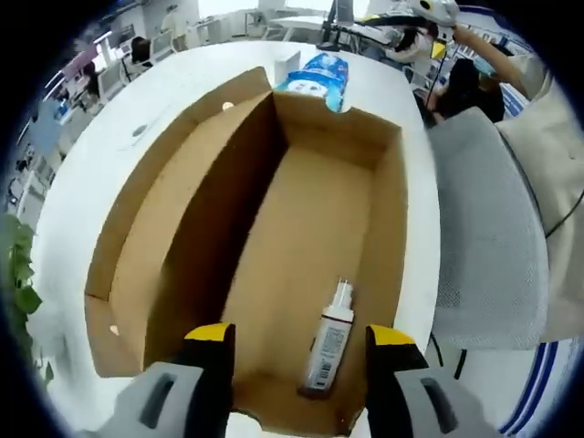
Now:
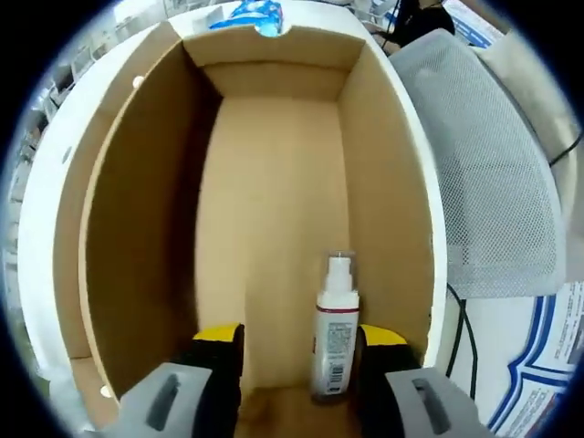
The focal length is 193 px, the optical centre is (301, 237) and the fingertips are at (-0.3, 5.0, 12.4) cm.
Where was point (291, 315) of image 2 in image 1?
[301, 320]
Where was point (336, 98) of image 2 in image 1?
[372, 167]
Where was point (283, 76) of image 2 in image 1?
[337, 141]
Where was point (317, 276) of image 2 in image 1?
[327, 295]
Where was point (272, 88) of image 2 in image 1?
[327, 148]
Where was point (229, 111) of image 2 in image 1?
[292, 158]
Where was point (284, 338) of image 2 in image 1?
[290, 336]
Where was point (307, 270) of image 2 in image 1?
[322, 291]
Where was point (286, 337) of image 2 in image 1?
[293, 335]
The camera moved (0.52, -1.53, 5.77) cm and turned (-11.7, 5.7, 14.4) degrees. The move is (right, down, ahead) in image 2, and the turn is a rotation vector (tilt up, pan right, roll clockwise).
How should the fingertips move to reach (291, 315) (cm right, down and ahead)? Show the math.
Same point in image 1: (301, 320)
Lens distortion: small
Without the rotation = (301, 320) rotated by (11.7, -5.7, -14.4) degrees = (297, 277)
Parallax in y = 277 - 315 = -38 px
Pixels from centre = 277 - 237 = 40 px
Depth = (focal length * move down - pixels from centre * move ahead) / parallax = (193 * (-1.53) - 40 * 5.77) / (-38) = (-295.29 - 230.8) / (-38) = -526.09 / (-38) = 13.8 cm
Right of the camera ~ -0.7 cm
Down from the camera ~ 5.9 cm
From the fingertips = (right, down, depth) - fingertips = (-0.7, 5.9, 13.8) - (-0.3, 5.0, 12.4) = (-0.4, 0.9, 1.4) cm
Between the fingers? maybe
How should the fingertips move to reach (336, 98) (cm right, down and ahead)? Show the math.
Same point in image 1: (372, 167)
Lens distortion: too large to triangulate
Estimated depth ~ 16.4 cm
Right of the camera ~ 3.8 cm
Down from the camera ~ -14.9 cm
From the fingertips = (right, down, depth) - fingertips = (3.8, -14.9, 16.4) - (-0.3, 5.0, 12.4) = (4.1, -19.9, 4.0) cm
Between the fingers? no
